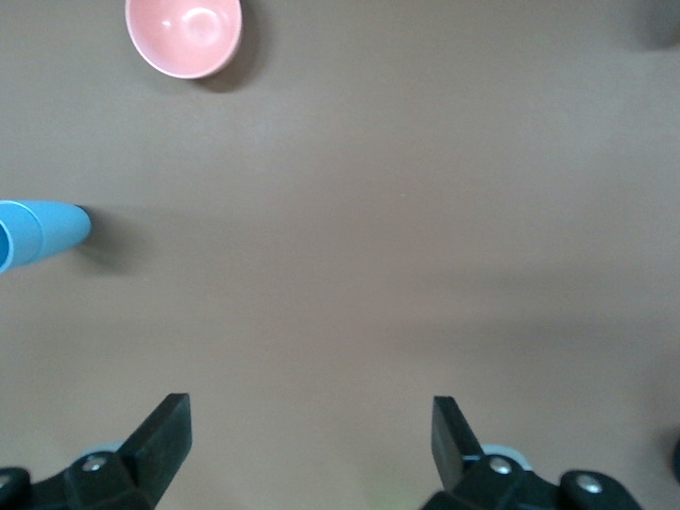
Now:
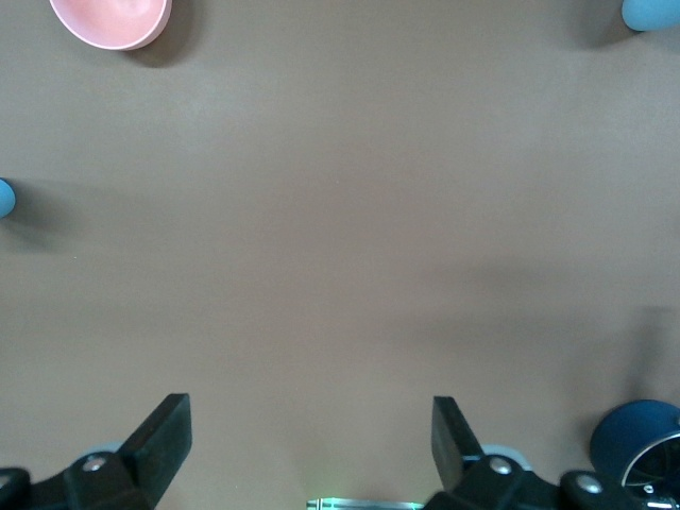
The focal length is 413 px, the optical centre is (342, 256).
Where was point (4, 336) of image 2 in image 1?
[79, 357]
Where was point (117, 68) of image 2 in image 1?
[187, 96]
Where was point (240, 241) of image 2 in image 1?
[306, 258]
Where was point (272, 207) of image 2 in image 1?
[338, 223]
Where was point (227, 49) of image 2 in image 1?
[293, 71]
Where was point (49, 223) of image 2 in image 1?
[121, 247]
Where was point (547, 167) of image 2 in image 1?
[617, 171]
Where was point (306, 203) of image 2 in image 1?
[371, 218]
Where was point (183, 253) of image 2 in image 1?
[250, 271]
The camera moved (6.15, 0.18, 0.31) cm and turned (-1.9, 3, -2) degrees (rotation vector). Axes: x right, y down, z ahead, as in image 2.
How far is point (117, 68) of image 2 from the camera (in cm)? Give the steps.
In image 1: (187, 96)
Lens distortion: small
With the camera's turn undone = (187, 96) rotated by (1.9, -3, 2) degrees = (166, 70)
Shift in x = 166 - 117 = 49 px
Pixels from centre = 166 - 342 = -176 px
Depth = (focal length · move right - pixels from centre · move ahead) / shift = (413 · 6.15 - (-176) · 0.31) / 49 = (2539.95 - (-54.56)) / 49 = 2594.51 / 49 = 52.9 cm
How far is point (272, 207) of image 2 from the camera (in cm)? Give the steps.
In image 1: (338, 223)
Lens distortion: small
With the camera's turn undone = (338, 223) rotated by (1.9, -3, 2) degrees = (318, 209)
Shift in x = 318 - 272 = 46 px
Pixels from centre = 318 - 342 = -24 px
Depth = (focal length · move right - pixels from centre · move ahead) / shift = (413 · 6.15 - (-24) · 0.31) / 46 = (2539.95 - (-7.44)) / 46 = 2547.39 / 46 = 55.4 cm
